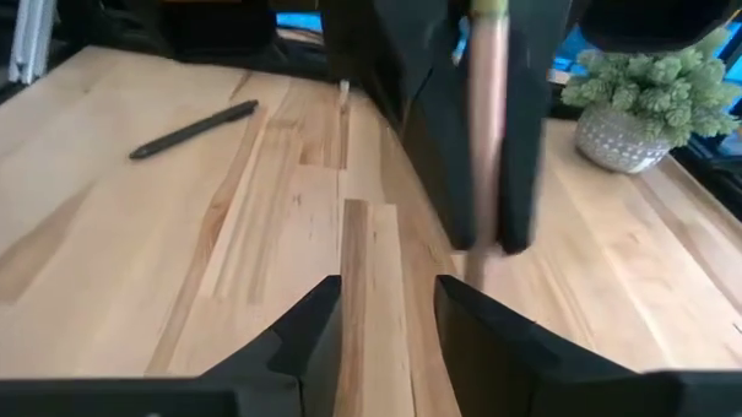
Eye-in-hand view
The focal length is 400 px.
**Question:** Gust hitting the black pen at pixel 239,110 on its outward-facing side: would it move right or left in the photo?
**Answer:** right

**Question:** A robot computes the horizontal offset from the black pen at pixel 239,110 to the plant at pixel 666,87 in image pixels, with x increasing rightward. Is that offset negative or positive?
**Answer:** positive

